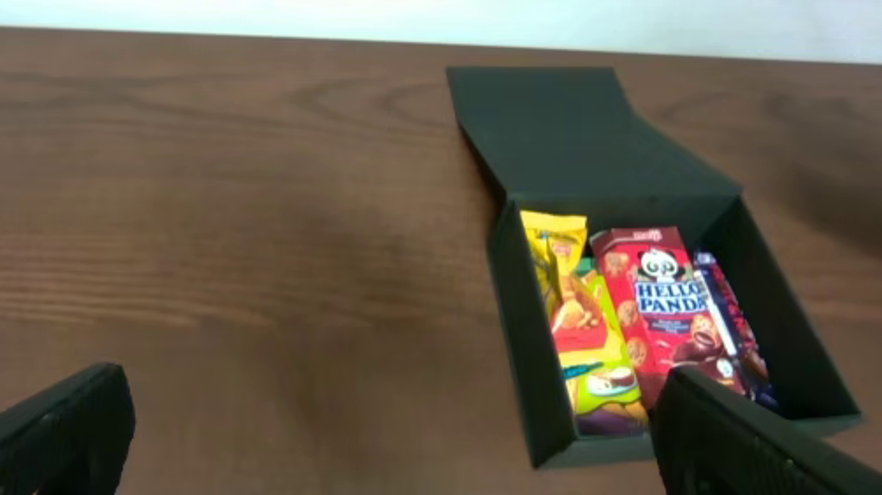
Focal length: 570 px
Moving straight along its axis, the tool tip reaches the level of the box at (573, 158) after 39.9 cm.
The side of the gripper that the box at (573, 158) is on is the right.
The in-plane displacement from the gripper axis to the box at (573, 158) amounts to 16.4 cm to the right and 12.2 cm down.
